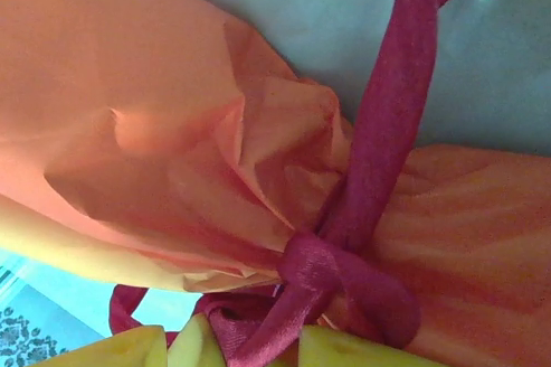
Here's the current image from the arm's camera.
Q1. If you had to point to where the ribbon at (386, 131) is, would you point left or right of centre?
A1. right

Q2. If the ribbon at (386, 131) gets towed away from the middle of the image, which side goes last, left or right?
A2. left

